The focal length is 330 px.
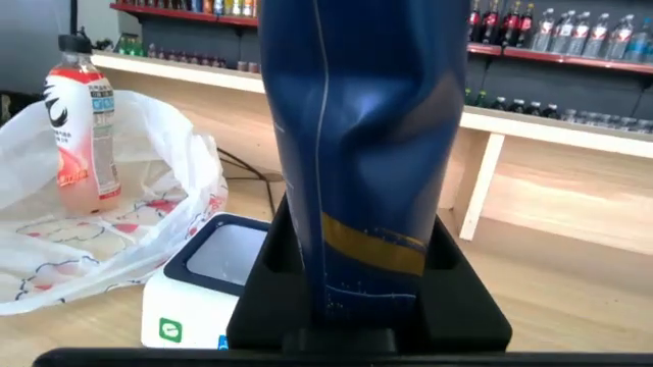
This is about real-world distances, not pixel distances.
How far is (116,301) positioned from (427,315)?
319 millimetres

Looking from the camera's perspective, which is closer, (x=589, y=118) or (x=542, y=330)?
(x=542, y=330)

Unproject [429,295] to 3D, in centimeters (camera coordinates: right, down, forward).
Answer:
(2.3, 2.4, 7.3)

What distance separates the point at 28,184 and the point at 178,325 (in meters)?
0.33

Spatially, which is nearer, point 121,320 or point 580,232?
point 121,320

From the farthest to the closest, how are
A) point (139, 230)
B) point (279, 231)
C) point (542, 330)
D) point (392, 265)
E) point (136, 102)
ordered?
point (136, 102), point (139, 230), point (542, 330), point (279, 231), point (392, 265)

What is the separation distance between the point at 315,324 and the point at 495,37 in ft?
6.93

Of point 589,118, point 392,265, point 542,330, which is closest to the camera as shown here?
point 392,265

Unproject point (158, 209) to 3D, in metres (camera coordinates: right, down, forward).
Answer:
(-0.231, 0.035, 0.462)

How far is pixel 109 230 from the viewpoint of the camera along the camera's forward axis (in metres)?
0.39

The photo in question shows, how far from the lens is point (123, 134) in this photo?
459mm

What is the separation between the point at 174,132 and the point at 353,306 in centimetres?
45.4

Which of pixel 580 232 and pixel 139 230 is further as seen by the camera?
pixel 580 232

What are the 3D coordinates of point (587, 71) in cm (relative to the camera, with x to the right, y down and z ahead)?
(139.5, -59.9, 176.0)

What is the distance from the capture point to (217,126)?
0.68 m

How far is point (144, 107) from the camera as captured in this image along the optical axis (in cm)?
45.7

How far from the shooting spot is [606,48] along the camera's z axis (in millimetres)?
1670

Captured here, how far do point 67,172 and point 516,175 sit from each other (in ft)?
2.04

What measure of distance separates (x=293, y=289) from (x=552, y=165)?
0.55 metres

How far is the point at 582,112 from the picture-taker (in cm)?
167.6

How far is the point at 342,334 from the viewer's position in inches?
2.52

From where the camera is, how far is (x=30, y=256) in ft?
1.08

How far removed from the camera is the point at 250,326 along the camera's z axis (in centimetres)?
6.7
